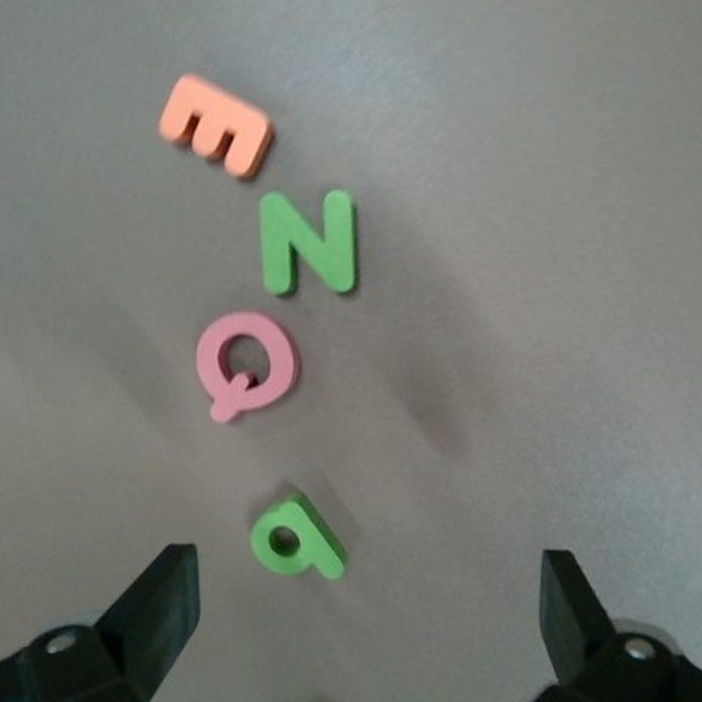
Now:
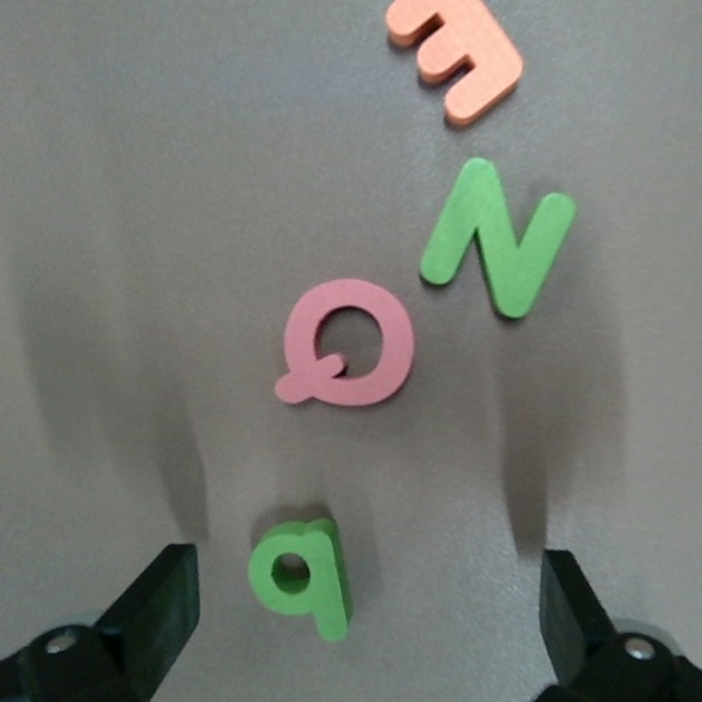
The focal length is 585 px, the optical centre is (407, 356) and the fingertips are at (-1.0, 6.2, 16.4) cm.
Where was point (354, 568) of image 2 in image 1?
[332, 520]
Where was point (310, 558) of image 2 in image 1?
[292, 524]
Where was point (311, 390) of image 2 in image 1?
[236, 405]
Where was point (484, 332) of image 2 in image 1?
[336, 310]
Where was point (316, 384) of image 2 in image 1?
[237, 400]
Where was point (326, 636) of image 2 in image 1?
[330, 576]
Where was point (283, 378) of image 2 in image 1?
[213, 406]
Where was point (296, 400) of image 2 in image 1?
[229, 417]
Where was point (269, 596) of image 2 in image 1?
[274, 562]
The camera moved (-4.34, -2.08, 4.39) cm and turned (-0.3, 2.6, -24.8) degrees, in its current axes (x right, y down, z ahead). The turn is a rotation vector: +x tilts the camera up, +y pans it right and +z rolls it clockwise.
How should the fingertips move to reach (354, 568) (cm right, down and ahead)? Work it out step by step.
In image 1: (332, 520)
Lens distortion: small
Corrected for the turn = (332, 520) rotated by (0.3, -2.6, 24.8) degrees = (244, 466)
Parallax in x = 244 − 354 = -110 px
Pixels from centre = 244 − 407 = -163 px
Depth = (focal length × move right − pixels from centre × move ahead) ÷ parallax = (585 × (-4.34) − (-163) × 4.39) ÷ (-110) = (-2538.9 − (-715.57)) ÷ (-110) = -1823.33 ÷ (-110) = 16.6 cm
Right of the camera = (x − centre x) × depth ÷ focal length = (354 − 407) × 16.6 ÷ 585 = -1.5 cm
Down from the camera = (y − centre y) × depth ÷ focal length = (568 − 356) × 16.6 ÷ 585 = 6.0 cm
From the fingertips = (right, down, depth) − fingertips = (-1.5, 6.0, 16.6) − (-1.0, 6.2, 16.4) = (-0.5, -0.2, 0.2) cm
Between the fingers? yes
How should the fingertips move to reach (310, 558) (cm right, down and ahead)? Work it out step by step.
In image 1: (292, 524)
Lens distortion: small
Corrected for the turn = (292, 524) rotated by (0.3, -2.6, 24.8) degrees = (205, 453)
Parallax in x = 205 − 310 = -105 px
Pixels from centre = 205 − 407 = -202 px
Depth = (focal length × move right − pixels from centre × move ahead) ÷ parallax = (585 × (-4.34) − (-202) × 4.39) ÷ (-105) = (-2538.9 − (-886.78)) ÷ (-105) = -1652.12 ÷ (-105) = 15.7 cm
Right of the camera = (x − centre x) × depth ÷ focal length = (310 − 407) × 15.7 ÷ 585 = -2.6 cm
Down from the camera = (y − centre y) × depth ÷ focal length = (558 − 356) × 15.7 ÷ 585 = 5.4 cm
From the fingertips = (right, down, depth) − fingertips = (-2.6, 5.4, 15.7) − (-1.0, 6.2, 16.4) = (-1.6, -0.8, -0.7) cm
Between the fingers? yes
